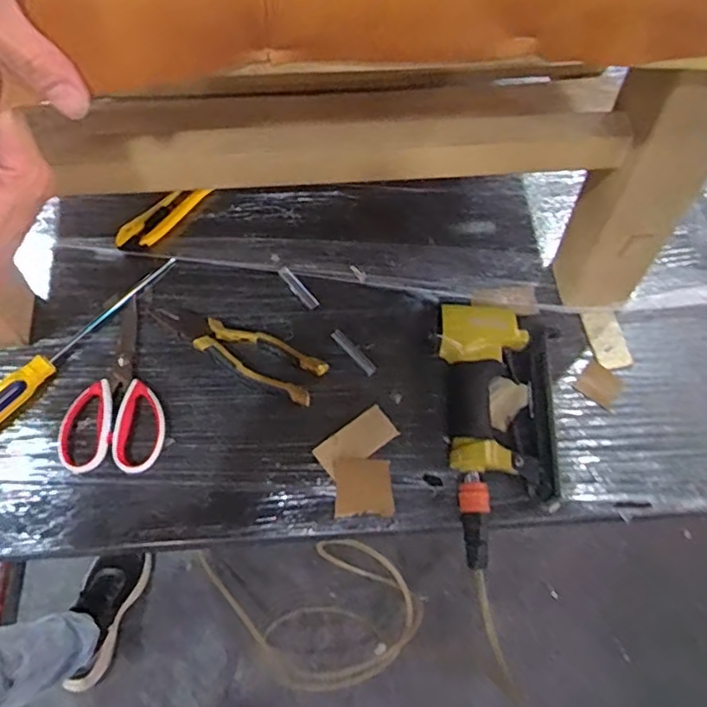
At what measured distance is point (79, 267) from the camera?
0.682 meters

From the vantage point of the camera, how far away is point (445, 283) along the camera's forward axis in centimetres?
67.9

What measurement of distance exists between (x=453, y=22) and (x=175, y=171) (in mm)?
249

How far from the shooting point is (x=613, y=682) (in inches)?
42.97

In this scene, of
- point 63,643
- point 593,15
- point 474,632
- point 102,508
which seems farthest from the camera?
point 474,632

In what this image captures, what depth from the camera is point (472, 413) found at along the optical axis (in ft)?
2.033

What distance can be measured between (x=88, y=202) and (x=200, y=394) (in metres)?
0.292

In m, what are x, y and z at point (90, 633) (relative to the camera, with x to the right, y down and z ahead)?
(-0.460, 0.489, 1.067)

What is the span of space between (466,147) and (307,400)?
0.942ft

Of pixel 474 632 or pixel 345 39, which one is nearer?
pixel 345 39

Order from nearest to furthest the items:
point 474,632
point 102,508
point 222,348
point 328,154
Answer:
point 328,154 → point 102,508 → point 222,348 → point 474,632

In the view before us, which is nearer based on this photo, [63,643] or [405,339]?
[405,339]

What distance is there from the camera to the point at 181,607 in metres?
1.208

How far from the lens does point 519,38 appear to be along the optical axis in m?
0.340

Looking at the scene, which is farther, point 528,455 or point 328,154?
point 528,455

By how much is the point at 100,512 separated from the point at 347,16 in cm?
48.0

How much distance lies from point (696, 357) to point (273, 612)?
916 millimetres

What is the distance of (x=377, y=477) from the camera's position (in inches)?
23.30

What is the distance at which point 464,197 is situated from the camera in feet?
2.403

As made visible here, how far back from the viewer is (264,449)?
1.993 ft

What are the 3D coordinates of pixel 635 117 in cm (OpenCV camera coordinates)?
(21.7, -18.1, 47.0)

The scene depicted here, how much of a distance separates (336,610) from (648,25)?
1129mm

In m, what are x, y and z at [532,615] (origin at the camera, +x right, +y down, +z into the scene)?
(0.353, 0.516, 1.201)
